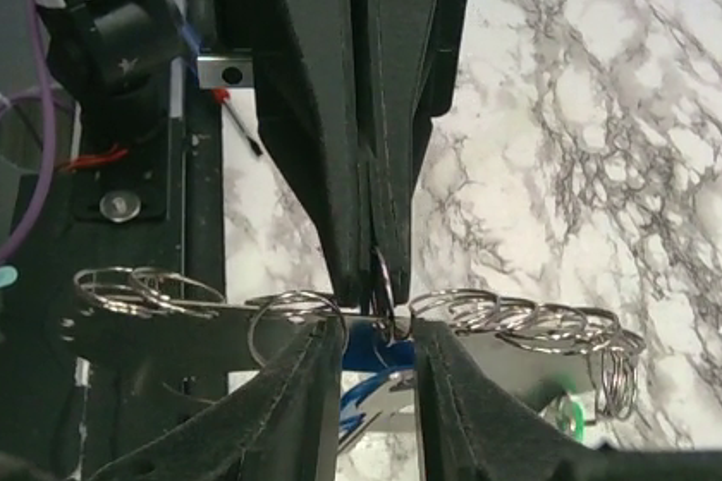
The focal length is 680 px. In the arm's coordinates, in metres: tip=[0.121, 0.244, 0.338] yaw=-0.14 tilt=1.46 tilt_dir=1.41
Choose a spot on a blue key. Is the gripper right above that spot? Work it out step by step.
Blue key: at (377, 358)
Going straight down, the gripper lands at: (369, 357)
Error right in the picture ≈ 0.002 m
Error up in the picture ≈ 0.001 m
Picture right, in the arm's axes = (cos(yaw), sin(yaw)) = (cos(-0.14), sin(-0.14)) = (0.990, -0.140)
Picture up, in the arm's axes = (-sin(yaw), cos(yaw)) = (0.140, 0.990)
Move = error right × picture right + error up × picture up = 0.002 × (0.990, -0.140) + 0.001 × (0.140, 0.990) = (0.002, 0.001) m
New position = tip + move = (0.121, 0.244) + (0.002, 0.001) = (0.123, 0.245) m
Length of the move = √(0.002² + 0.001²) = 0.002 m
Lined up (within 0.02 m)? 0.002 < 0.02, so yes
